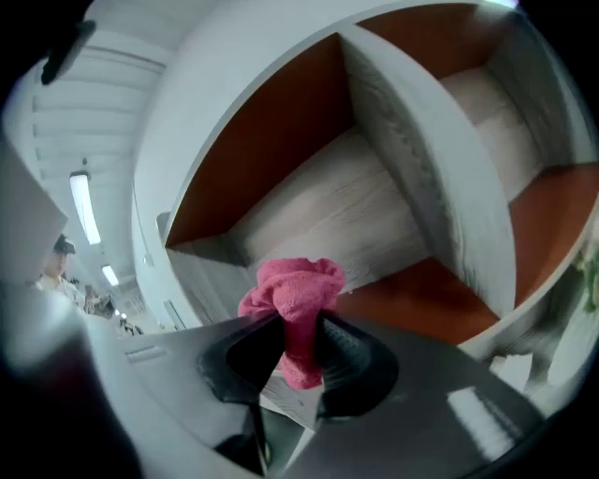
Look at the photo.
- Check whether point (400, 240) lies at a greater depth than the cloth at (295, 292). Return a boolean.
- True
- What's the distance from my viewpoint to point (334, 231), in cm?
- Estimated at 19.6 cm.
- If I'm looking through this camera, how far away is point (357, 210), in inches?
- Around 7.0 in.
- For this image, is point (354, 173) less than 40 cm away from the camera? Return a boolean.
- True
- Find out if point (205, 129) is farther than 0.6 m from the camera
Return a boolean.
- False
